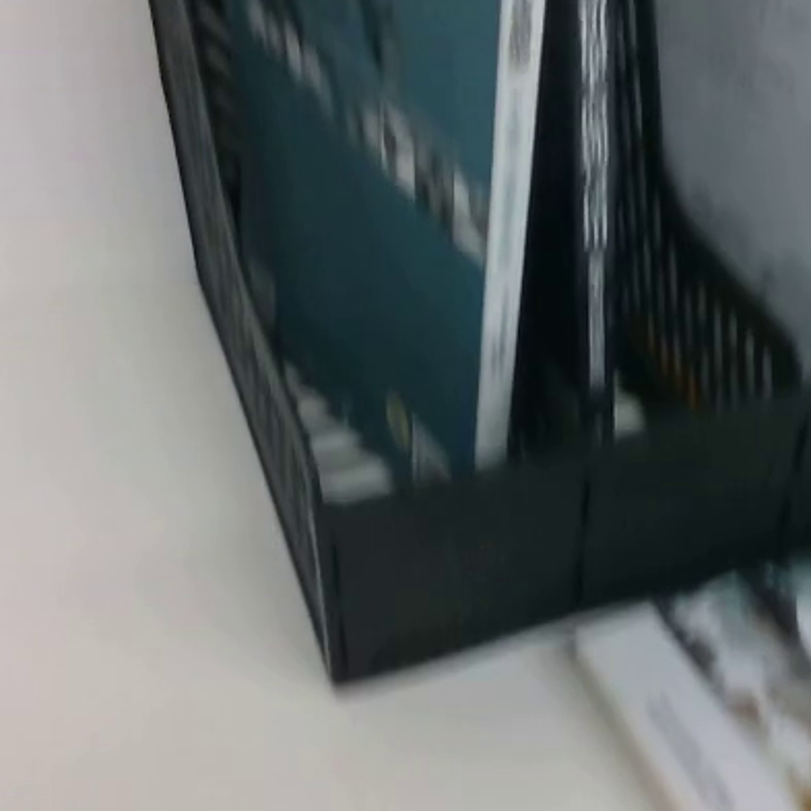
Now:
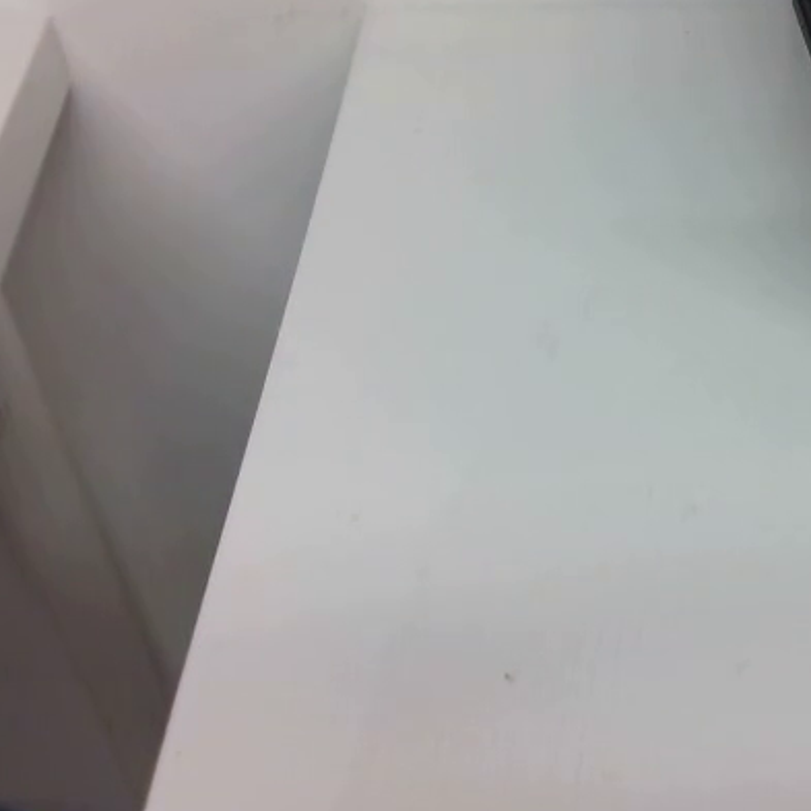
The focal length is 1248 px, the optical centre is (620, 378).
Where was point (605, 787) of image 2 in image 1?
out of view
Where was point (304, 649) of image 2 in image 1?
out of view
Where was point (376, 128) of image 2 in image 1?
out of view
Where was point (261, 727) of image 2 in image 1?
out of view
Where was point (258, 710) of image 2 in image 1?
out of view
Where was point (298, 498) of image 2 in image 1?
out of view
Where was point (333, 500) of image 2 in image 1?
out of view
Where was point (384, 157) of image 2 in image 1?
out of view
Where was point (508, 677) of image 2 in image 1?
out of view
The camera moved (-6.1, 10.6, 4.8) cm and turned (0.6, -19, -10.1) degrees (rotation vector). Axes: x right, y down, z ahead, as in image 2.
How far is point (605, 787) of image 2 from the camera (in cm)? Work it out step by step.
Match in image 1: out of view, so can't triangulate
Estimated depth ≈ 26.4 cm
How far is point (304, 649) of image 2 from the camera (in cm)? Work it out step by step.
Match in image 1: out of view, so can't triangulate
Estimated depth ≈ 28.3 cm
